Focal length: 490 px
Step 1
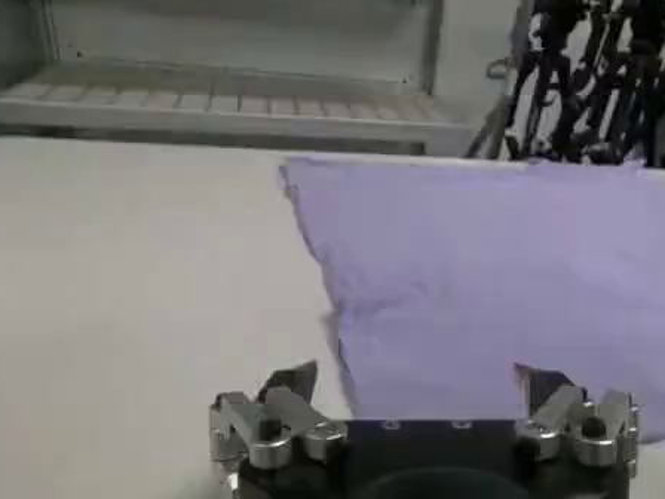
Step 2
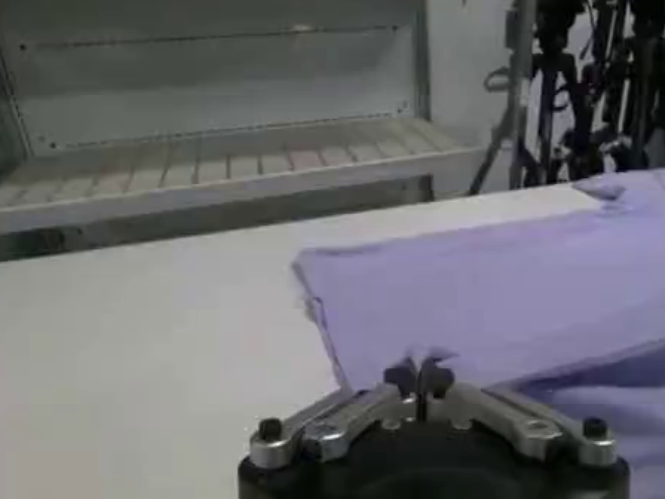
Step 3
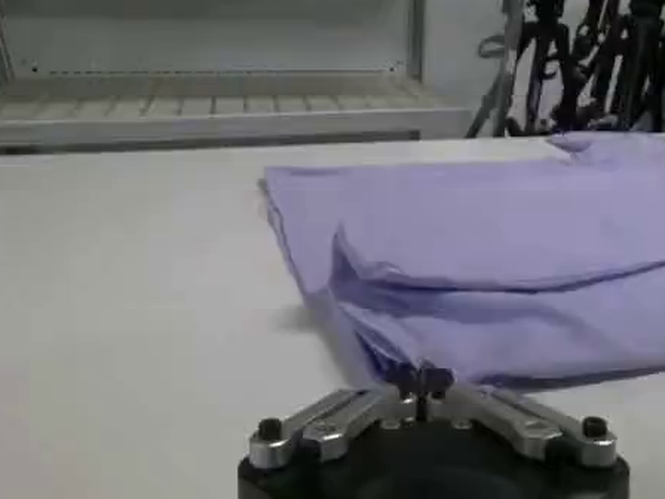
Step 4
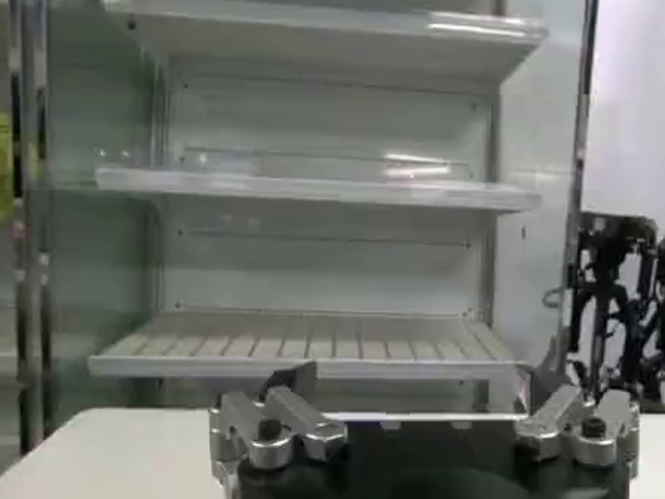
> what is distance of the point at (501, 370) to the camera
around 1002 millimetres
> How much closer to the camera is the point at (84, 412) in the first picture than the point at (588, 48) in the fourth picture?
578 millimetres
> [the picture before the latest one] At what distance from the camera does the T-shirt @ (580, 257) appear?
around 318 millimetres
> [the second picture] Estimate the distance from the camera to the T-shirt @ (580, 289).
around 352 millimetres
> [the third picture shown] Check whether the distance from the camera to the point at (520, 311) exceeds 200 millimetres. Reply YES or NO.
YES
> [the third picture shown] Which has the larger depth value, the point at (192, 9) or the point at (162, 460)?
the point at (192, 9)
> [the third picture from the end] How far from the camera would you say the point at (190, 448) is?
around 259 millimetres
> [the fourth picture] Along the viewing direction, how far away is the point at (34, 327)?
around 904 millimetres
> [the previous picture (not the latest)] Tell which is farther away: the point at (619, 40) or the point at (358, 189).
the point at (619, 40)
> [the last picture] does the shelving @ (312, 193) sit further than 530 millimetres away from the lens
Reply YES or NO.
YES
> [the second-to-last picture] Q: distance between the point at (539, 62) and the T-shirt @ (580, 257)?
around 922 millimetres
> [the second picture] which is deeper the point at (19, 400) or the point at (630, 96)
the point at (630, 96)
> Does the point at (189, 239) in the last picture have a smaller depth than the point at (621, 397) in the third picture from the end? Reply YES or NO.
NO
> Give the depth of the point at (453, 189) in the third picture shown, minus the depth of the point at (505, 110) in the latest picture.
-804 millimetres
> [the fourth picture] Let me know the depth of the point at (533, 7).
around 1069 millimetres
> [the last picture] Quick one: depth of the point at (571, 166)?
around 874 millimetres
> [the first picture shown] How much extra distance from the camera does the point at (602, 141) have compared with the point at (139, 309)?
around 907 millimetres
